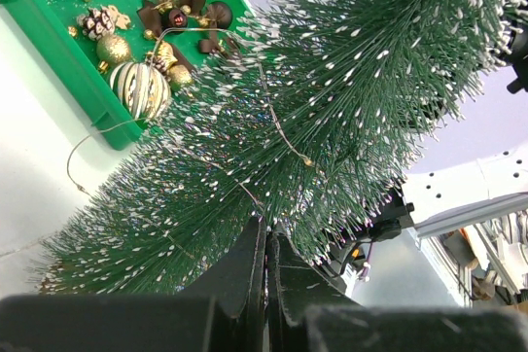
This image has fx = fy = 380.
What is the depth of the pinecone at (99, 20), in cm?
42.9
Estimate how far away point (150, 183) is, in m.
0.20
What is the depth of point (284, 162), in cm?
16.2
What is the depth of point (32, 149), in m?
0.35
